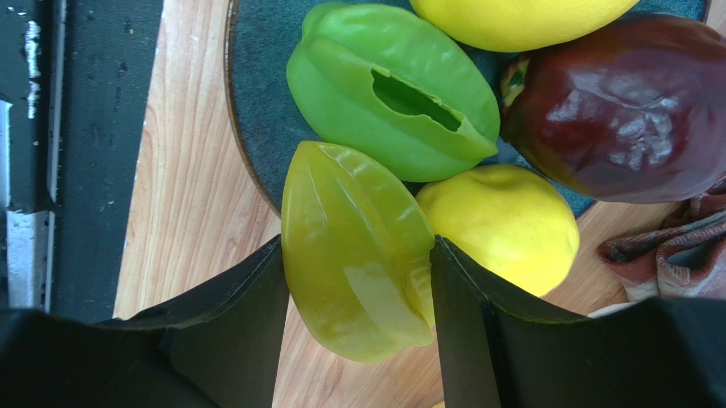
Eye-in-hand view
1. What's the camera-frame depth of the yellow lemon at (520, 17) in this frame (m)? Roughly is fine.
about 0.11 metres
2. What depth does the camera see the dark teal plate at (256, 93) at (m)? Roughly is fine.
about 0.14 metres
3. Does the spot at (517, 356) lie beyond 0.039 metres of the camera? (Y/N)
Y
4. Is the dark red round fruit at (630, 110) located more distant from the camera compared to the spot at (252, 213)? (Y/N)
N
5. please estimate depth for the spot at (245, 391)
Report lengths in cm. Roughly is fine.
about 10 centimetres
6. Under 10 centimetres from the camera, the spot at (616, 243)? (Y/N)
N
